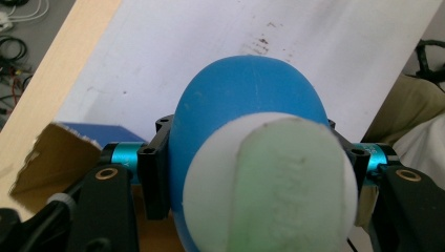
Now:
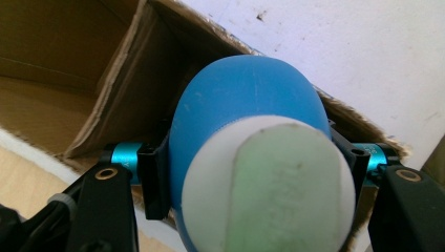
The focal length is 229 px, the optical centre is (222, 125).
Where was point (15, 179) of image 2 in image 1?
hidden
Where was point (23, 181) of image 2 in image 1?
hidden
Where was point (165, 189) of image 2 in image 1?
on the gripper
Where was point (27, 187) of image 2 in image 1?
hidden
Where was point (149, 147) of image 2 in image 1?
on the gripper
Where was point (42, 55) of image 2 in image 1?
[65, 165]
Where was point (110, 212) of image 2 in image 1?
on the gripper
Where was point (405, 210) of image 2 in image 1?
on the gripper
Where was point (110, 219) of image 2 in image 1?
on the gripper
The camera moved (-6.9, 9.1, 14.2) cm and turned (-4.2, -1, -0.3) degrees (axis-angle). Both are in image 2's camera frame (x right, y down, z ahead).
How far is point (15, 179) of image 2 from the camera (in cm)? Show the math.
Match in image 1: hidden, so can't triangulate
Depth ≈ 31.1 cm
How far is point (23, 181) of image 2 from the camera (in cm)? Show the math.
Match in image 1: hidden, so can't triangulate
Depth ≈ 31.0 cm
